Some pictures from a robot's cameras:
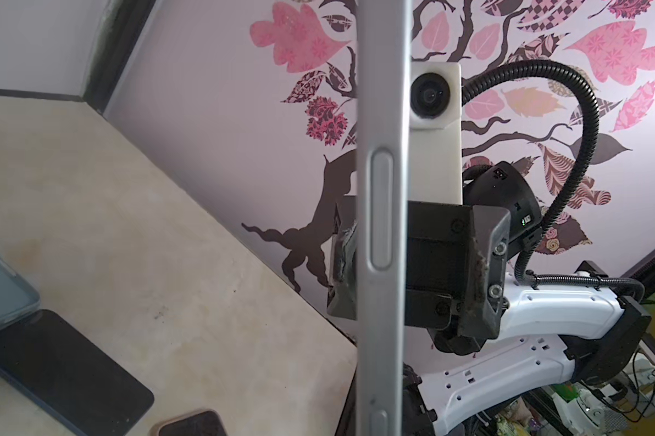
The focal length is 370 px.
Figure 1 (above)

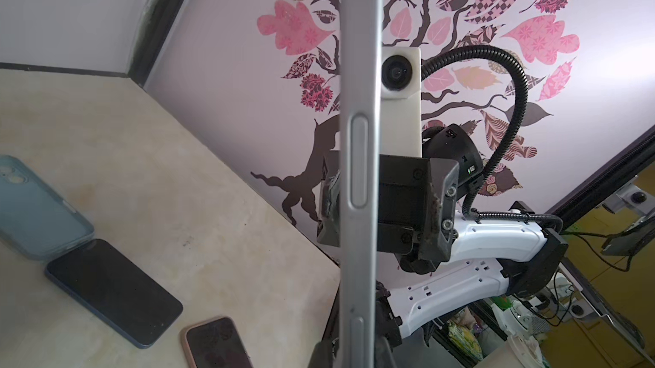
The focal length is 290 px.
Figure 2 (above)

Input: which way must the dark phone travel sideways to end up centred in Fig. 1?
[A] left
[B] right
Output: B
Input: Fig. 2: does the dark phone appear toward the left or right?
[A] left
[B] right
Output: A
